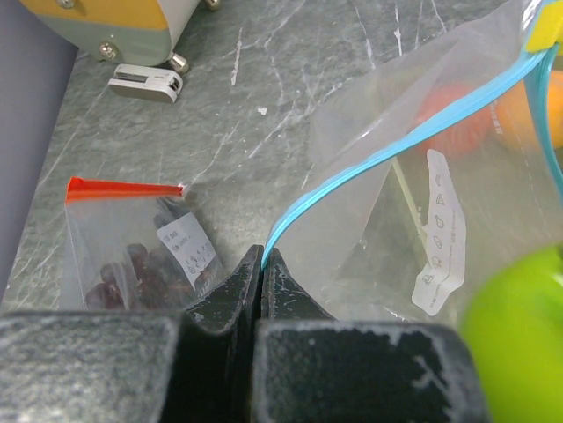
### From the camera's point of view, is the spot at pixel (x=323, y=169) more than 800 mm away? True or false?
false

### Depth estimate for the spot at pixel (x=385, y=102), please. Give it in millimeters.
422 mm

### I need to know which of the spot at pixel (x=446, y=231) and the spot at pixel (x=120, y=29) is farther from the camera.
the spot at pixel (x=120, y=29)

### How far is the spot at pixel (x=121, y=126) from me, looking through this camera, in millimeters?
489 mm

